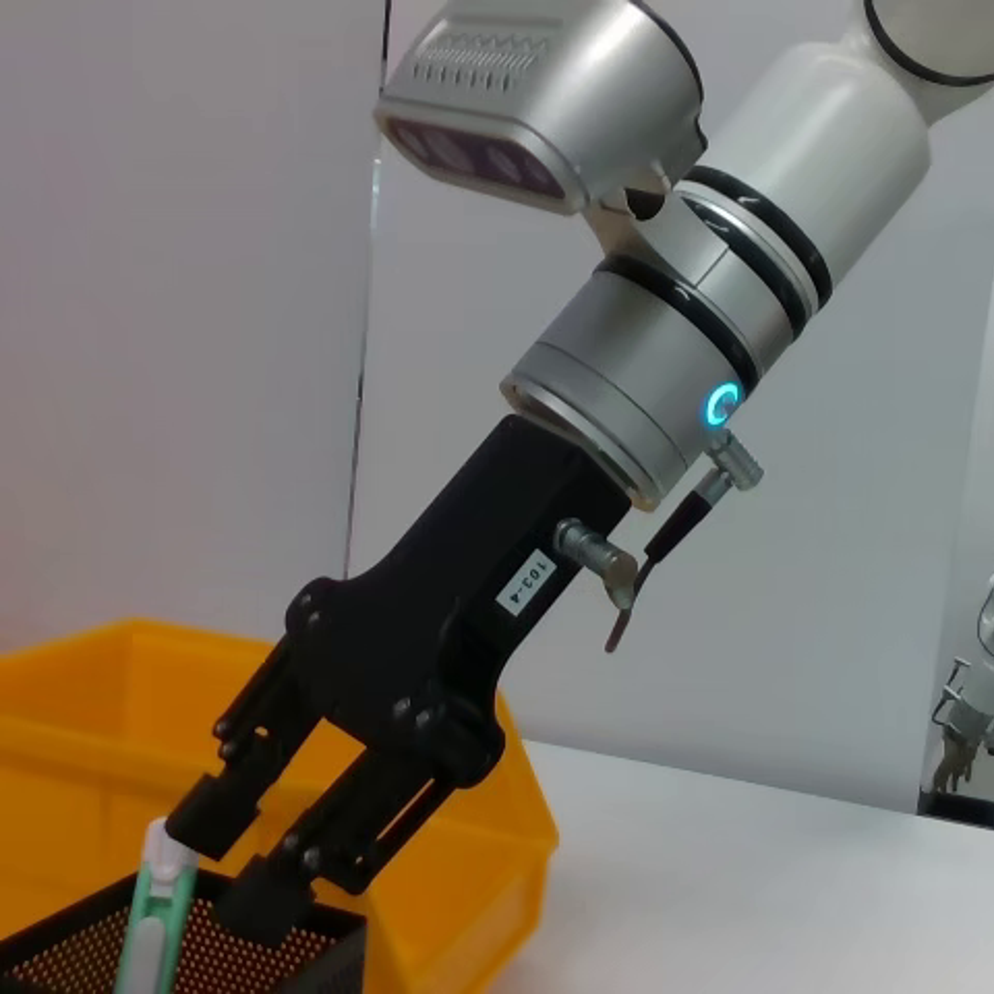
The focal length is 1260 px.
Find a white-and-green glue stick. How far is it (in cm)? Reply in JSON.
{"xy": [158, 912], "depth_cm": 35.1}
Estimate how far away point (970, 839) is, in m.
0.743
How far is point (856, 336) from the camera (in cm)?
77.6
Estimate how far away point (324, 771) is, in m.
0.550
